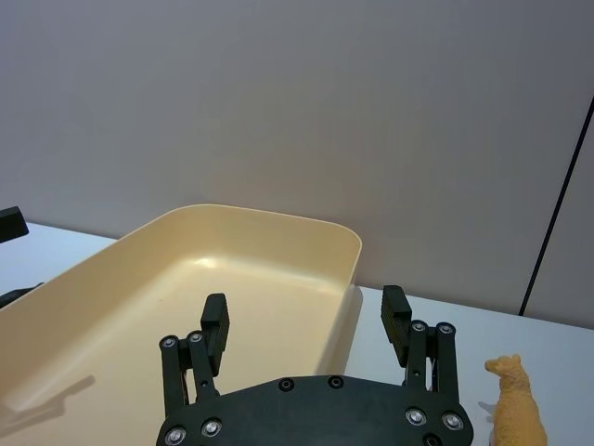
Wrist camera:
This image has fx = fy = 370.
Find the depth of the orange toy animal at pixel x=516, y=405.
A) 693 mm
B) 411 mm
C) 244 mm
D) 1169 mm
C
Find which of point x=303, y=408 and point x=153, y=202 lies farther from the camera.
A) point x=153, y=202
B) point x=303, y=408
A
what depth is point x=316, y=187 at
A) 282 mm
B) 126 mm
C) 189 mm
D) 422 mm
D
Depth of point x=475, y=369 from the viewer?
A) 80 mm
B) 342 mm
C) 211 mm
D) 130 mm
B
Point x=501, y=127: less than 170 mm from camera?
A) No
B) Yes
A
Work out how far point x=301, y=281 is from the camera's viewpoint.
A) 691 mm
B) 451 mm
B
Tell me how far into the scene point x=321, y=386 sits, measured from the camera.
A) 24 mm
B) 114 mm
C) 52 mm
D) 11 mm
B
